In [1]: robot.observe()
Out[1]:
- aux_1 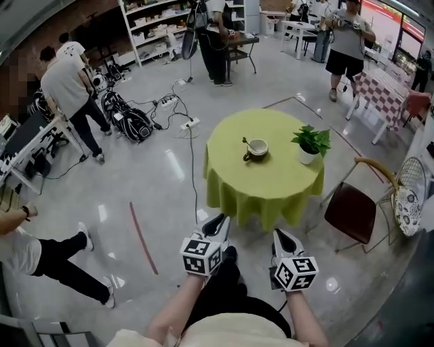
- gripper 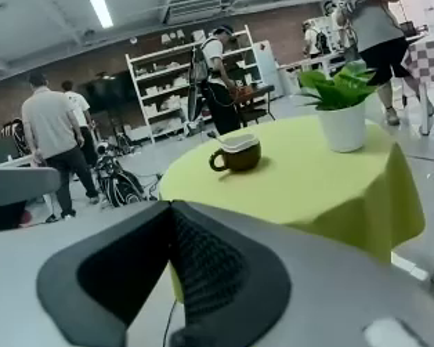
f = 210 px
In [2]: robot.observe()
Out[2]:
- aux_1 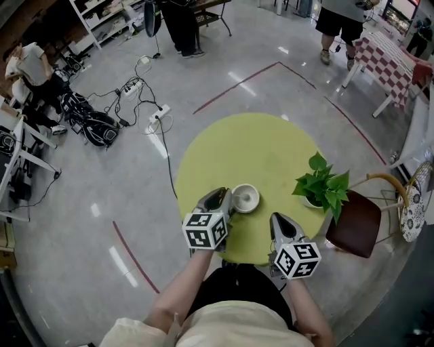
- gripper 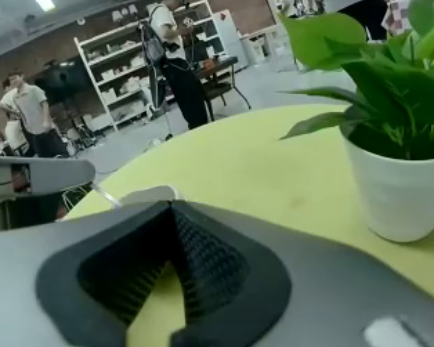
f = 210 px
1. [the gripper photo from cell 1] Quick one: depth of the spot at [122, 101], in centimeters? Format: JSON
{"result_cm": 380}
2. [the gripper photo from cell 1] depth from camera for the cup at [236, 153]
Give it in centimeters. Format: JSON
{"result_cm": 47}
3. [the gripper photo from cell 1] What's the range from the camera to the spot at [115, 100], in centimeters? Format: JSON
{"result_cm": 375}
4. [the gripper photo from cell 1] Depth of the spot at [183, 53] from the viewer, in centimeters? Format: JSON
{"result_cm": 388}
